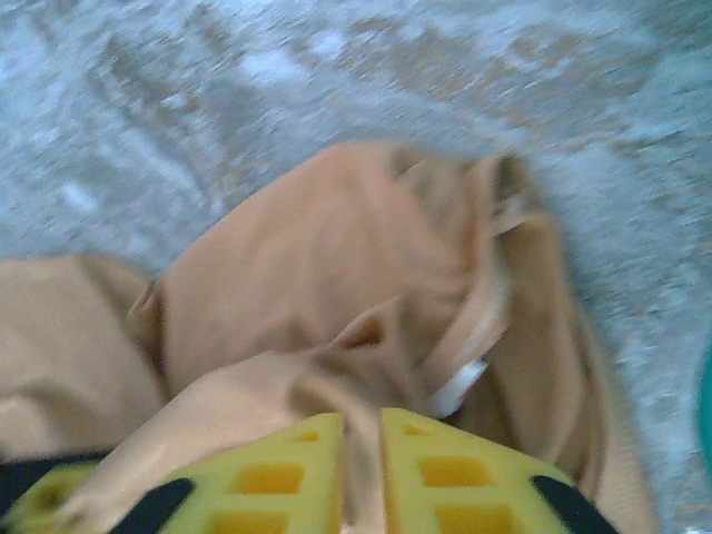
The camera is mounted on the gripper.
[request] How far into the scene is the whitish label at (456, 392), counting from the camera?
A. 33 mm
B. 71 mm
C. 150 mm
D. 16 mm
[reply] C
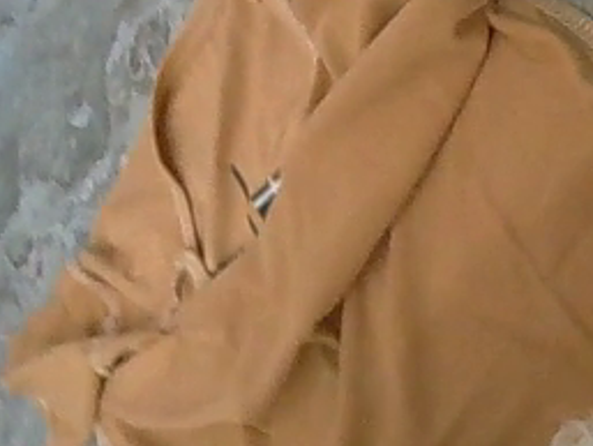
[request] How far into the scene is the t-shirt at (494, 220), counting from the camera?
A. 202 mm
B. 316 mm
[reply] B
